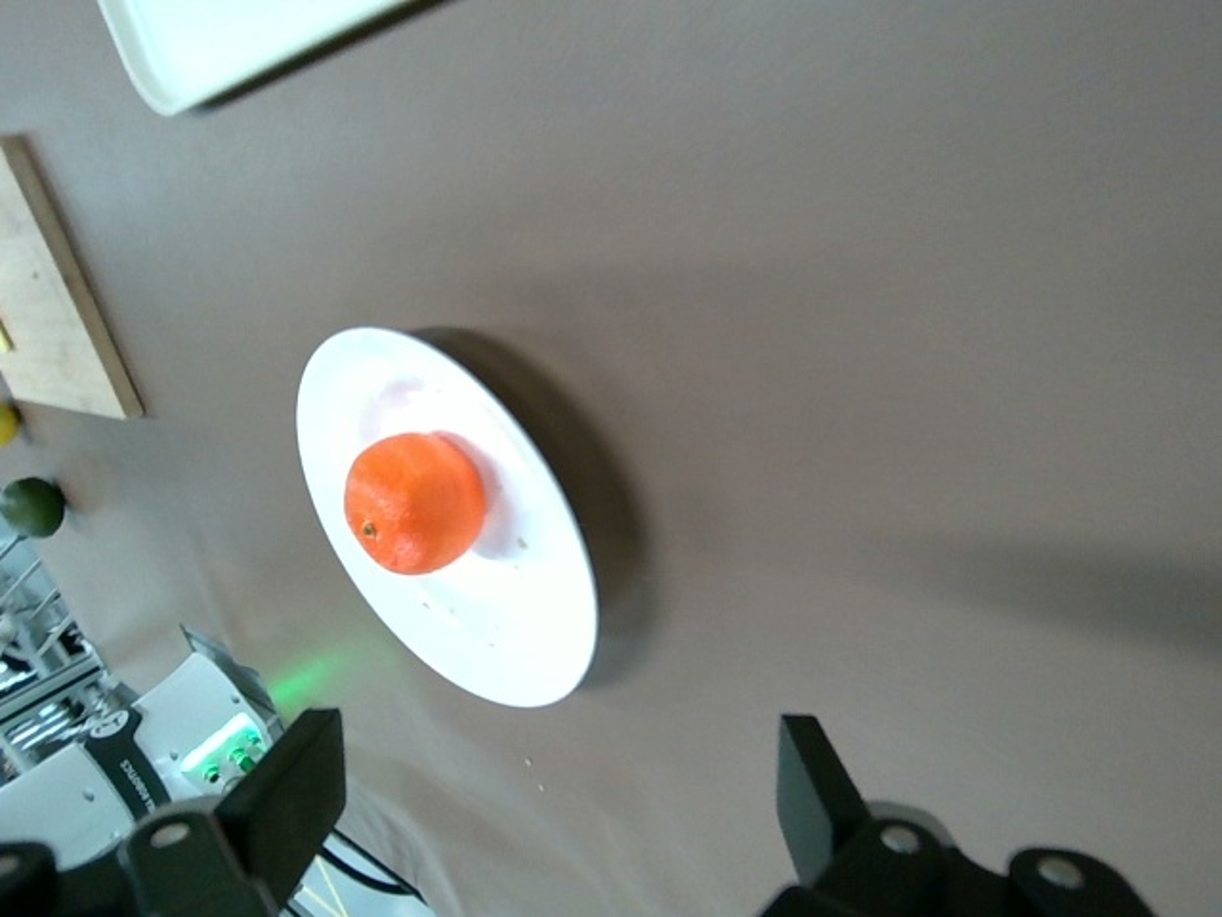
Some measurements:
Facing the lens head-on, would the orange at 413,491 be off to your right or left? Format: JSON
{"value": "right"}
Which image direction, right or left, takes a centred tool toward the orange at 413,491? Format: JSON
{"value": "left"}
